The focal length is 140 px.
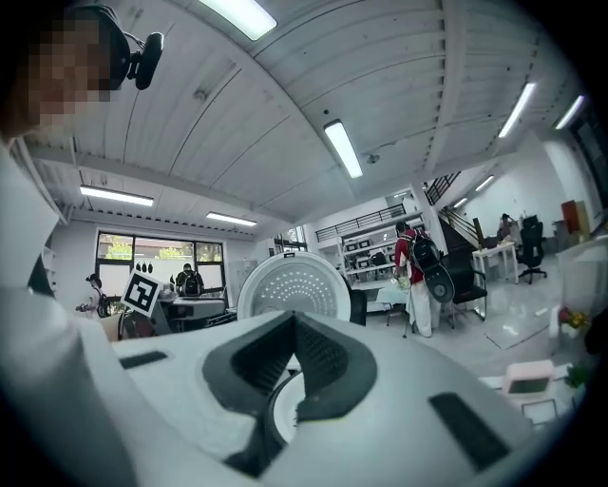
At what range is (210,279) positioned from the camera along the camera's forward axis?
3.991 metres

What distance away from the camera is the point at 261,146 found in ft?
5.561

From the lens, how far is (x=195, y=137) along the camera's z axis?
1.266 meters

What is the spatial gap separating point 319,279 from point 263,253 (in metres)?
5.140

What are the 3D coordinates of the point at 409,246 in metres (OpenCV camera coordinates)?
(1.410, 0.048, 1.505)

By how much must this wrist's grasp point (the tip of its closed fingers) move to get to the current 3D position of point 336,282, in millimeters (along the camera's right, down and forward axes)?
(111, 50, 246)

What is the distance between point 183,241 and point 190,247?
0.909ft

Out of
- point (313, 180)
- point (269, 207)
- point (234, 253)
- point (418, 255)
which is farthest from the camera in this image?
point (234, 253)

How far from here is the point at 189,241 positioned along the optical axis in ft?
12.161

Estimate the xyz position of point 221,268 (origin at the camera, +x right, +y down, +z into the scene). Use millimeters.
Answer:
(-2425, 845, 4376)

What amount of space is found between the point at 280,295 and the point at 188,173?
2.485 meters

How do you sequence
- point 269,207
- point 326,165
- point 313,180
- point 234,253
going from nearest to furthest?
1. point 326,165
2. point 313,180
3. point 269,207
4. point 234,253

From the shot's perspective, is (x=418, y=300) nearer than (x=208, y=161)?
Yes

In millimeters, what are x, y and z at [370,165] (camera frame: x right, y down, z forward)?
(1446, -1484, 2393)

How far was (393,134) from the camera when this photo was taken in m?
1.638

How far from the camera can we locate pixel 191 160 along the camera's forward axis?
5.147 ft

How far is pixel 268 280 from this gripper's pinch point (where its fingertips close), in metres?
0.216

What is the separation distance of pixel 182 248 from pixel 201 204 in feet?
5.855

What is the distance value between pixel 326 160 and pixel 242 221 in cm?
216.9

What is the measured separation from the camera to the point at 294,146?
1775 mm

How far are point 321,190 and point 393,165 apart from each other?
5.339 feet

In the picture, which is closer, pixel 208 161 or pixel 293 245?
pixel 208 161

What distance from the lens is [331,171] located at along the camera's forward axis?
2456 mm

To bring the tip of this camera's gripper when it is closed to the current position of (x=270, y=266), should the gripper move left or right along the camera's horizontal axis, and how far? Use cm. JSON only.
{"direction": "left", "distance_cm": 5.0}

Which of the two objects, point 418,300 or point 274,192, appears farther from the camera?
point 274,192

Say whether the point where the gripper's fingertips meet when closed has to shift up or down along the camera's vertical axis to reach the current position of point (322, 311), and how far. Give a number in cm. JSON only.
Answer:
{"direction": "down", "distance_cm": 11.8}

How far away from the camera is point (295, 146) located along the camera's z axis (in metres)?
1.802
